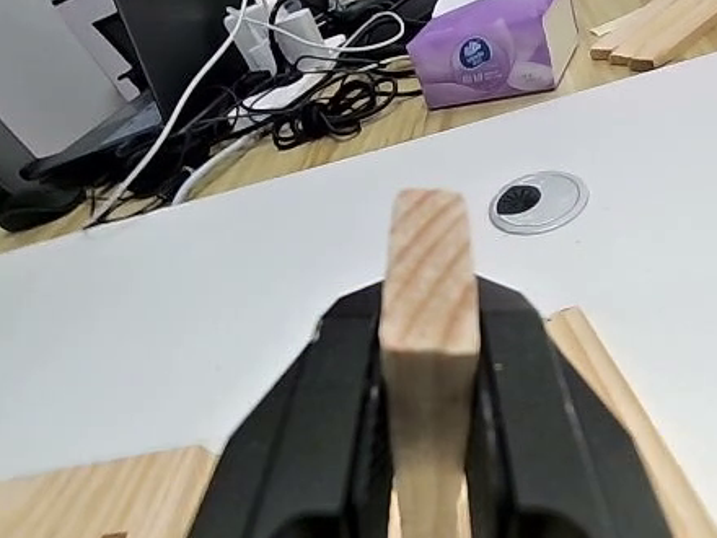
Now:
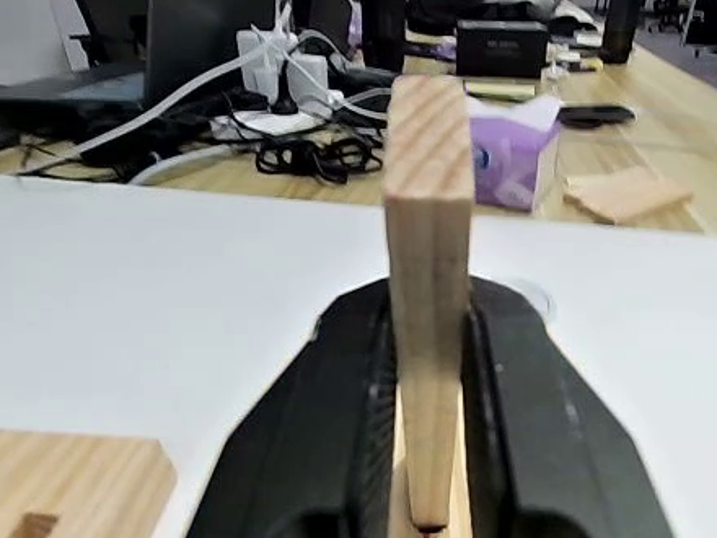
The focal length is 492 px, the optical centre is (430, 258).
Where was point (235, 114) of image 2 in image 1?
[243, 102]
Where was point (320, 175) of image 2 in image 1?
[332, 132]
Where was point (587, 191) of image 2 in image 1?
[617, 37]
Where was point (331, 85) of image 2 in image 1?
[326, 33]
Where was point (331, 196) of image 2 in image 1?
[347, 150]
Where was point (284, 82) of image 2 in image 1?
[277, 51]
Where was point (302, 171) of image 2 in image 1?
[317, 134]
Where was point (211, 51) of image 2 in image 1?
[209, 47]
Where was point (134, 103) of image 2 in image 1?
[158, 126]
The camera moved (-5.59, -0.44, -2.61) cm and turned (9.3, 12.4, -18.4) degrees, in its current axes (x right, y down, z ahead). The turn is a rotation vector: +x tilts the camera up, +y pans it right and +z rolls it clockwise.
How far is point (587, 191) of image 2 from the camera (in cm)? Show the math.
Match in image 1: (617, 37)
Lens distortion: small
Corrected for the turn = (617, 37) rotated by (-9.3, -12.4, 18.4) degrees = (539, 182)
Disparity in x = 539 - 587 = -48 px
Pixels from centre = 539 - 430 = 109 px
Depth = (focal length * move right - pixels from centre * move ahead) / disparity = (492 * (-5.59) - 109 * (-2.61)) / (-48) = (-2750.28 - (-284.49)) / (-48) = -2465.79 / (-48) = 51.4 cm
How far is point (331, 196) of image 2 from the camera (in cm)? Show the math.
Match in image 1: (347, 150)
Lens distortion: small
Corrected for the turn = (347, 150) rotated by (-9.3, -12.4, 18.4) degrees = (265, 189)
Disparity in x = 265 - 331 = -66 px
Pixels from centre = 265 - 430 = -165 px
Depth = (focal length * move right - pixels from centre * move ahead) / disparity = (492 * (-5.59) - (-165) * (-2.61)) / (-66) = (-2750.28 - 430.65) / (-66) = -3180.93 / (-66) = 48.2 cm
